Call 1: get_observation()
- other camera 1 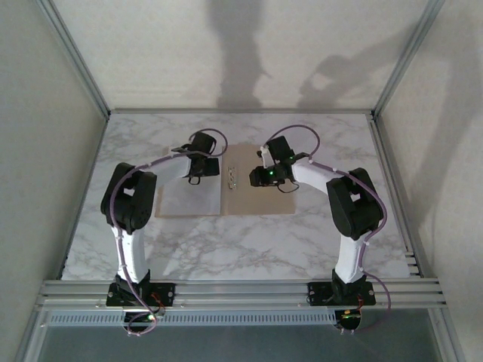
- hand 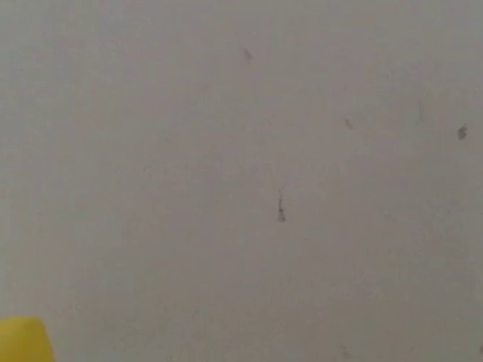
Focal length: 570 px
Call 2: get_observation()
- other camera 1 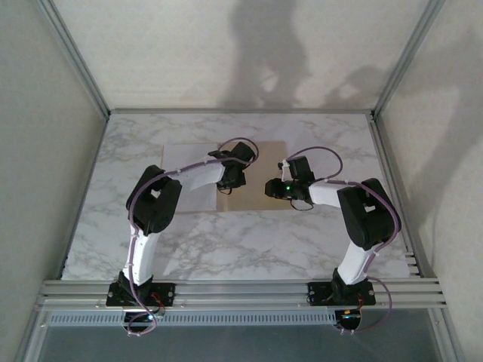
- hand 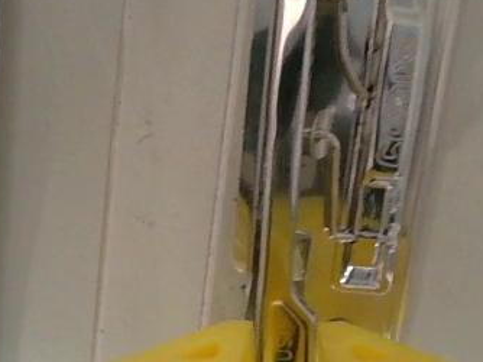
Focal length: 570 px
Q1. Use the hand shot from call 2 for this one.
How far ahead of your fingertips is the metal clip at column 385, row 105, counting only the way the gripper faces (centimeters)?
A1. I'd say 1.8 cm.

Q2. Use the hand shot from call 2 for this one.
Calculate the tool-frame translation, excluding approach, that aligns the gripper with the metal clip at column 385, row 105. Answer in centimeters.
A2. 1.6 cm right and 3.7 cm up in the gripper's own frame.

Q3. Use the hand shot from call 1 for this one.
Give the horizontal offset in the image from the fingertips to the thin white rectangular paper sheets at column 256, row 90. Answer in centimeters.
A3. That's 0.6 cm left.

